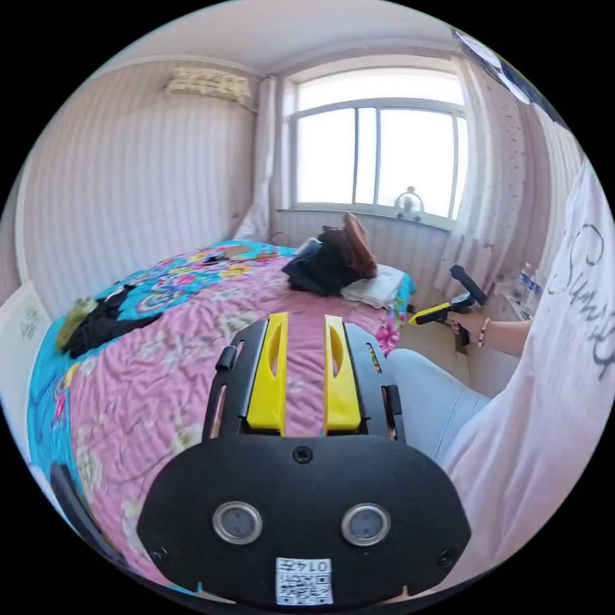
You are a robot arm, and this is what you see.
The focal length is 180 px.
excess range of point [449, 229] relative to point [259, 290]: 42 centimeters
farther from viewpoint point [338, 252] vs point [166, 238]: point [166, 238]
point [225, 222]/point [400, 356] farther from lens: point [225, 222]
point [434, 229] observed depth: 151 centimeters
